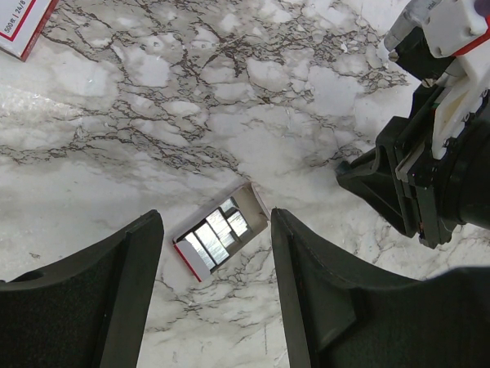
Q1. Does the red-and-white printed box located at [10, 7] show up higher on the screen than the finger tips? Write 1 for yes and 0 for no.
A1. 1

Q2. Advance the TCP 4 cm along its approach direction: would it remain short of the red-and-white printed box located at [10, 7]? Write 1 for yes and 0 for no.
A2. 1

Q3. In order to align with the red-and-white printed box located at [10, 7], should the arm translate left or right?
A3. Left

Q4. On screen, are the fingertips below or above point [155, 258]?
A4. Above

